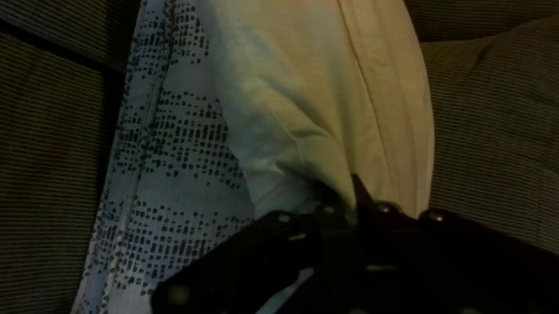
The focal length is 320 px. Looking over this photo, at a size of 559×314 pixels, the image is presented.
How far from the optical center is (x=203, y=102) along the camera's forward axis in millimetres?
322

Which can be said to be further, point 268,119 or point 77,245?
point 77,245

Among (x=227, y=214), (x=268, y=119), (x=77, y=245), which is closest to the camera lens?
(x=268, y=119)

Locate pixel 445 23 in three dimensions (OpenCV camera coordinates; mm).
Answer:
(286, -238, 561)

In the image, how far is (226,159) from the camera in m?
0.324

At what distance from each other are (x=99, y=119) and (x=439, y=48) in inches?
19.99

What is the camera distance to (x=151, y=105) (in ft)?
1.104

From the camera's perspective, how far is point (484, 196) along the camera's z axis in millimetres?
425

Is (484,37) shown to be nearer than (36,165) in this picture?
No

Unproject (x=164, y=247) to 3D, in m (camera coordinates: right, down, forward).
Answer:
(-0.121, 0.091, 0.331)

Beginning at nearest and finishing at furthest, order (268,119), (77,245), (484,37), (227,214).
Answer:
(268,119) → (227,214) → (77,245) → (484,37)

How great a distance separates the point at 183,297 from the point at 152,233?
10.91 inches

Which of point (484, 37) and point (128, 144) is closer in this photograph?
point (128, 144)

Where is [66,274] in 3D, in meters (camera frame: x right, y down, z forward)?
(-0.261, 0.140, 0.389)

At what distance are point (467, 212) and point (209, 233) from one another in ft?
1.104

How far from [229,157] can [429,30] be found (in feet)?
1.535

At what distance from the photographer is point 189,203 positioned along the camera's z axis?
0.327m

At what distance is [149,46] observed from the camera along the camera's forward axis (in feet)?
1.248

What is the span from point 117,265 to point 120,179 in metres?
0.099

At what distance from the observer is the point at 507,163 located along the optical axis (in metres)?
0.424

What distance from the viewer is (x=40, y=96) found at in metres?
0.348

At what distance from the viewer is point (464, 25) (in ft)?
1.793

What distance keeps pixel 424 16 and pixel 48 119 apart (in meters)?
0.598
